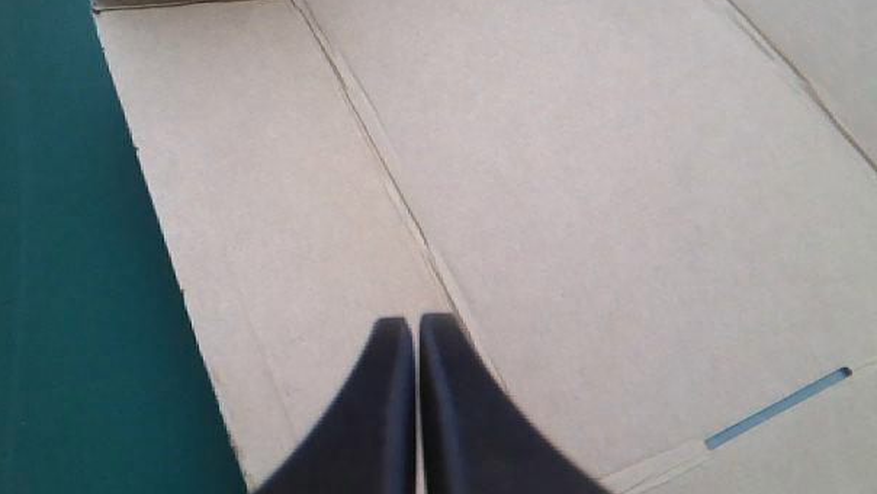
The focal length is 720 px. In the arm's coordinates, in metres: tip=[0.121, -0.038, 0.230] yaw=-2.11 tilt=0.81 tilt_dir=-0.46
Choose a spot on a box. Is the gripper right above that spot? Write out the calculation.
Box: pixel (601, 159)
Spot straight below the gripper: (455, 456)
Offset right in the image ≈ 0.070 m
Offset up in the image ≈ 0.117 m
Image right, in the arm's axes = (cos(yaw), sin(yaw)) = (cos(-2.11), sin(-2.11)) = (-0.513, -0.858)
Image up, in the arm's axes = (-sin(yaw), cos(yaw)) = (0.858, -0.513)
Move = offset right × image right + offset up × image up = 0.070 × (-0.513, -0.858) + 0.117 × (0.858, -0.513) = (0.064, -0.120) m
New position = tip + move = (0.121, -0.038) + (0.064, -0.120) = (0.185, -0.158) m
Length of the move = √(0.064² + (-0.120)²) = 0.136 m
Lined up (within 0.02 m)? 0.136 ≥ 0.02, so no
